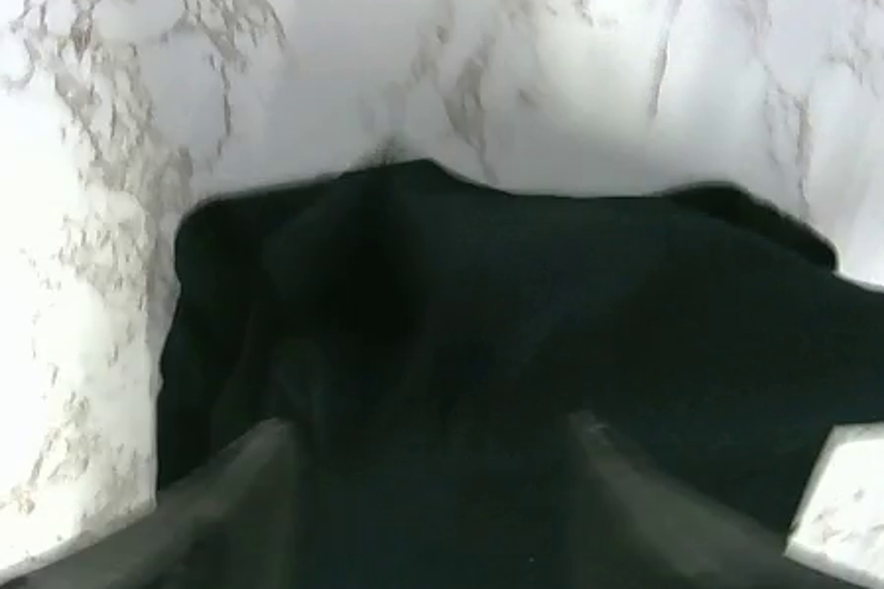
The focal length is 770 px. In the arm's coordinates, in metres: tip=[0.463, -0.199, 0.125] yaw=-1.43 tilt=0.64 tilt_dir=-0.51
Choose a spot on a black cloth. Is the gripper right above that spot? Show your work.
Black cloth: pixel (375, 262)
Where the gripper would land: (302, 295)
Error right in the image ≈ 0.023 m
Error up in the image ≈ 0.006 m
Image right, in the arm's axes = (cos(yaw), sin(yaw)) = (cos(-1.43), sin(-1.43)) = (0.140, -0.990)
Image up, in the arm's axes = (-sin(yaw), cos(yaw)) = (0.990, 0.140)
Move = error right · image right + error up · image up = 0.023 · (0.140, -0.990) + 0.006 · (0.990, 0.140) = (0.009, -0.022) m
Target = tip + move = (0.463, -0.199) + (0.009, -0.022) = (0.472, -0.221) m
Length of the move = √(0.009² + (-0.022)²) = 0.024 m
Lined up (within 0.02 m)? 0.024 ≥ 0.02, so no
